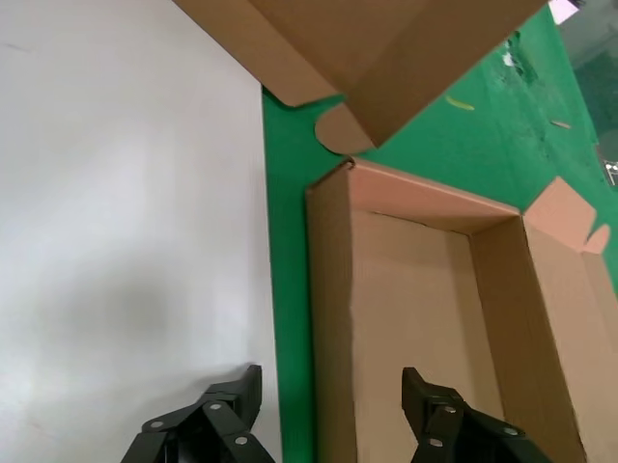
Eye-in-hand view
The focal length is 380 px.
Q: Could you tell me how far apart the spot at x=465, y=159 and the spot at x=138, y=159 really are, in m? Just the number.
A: 0.31
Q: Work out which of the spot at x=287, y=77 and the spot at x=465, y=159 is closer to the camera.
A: spot at x=287, y=77
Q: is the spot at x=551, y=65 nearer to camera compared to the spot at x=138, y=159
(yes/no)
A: No.
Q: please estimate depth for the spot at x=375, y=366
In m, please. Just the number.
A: 0.24
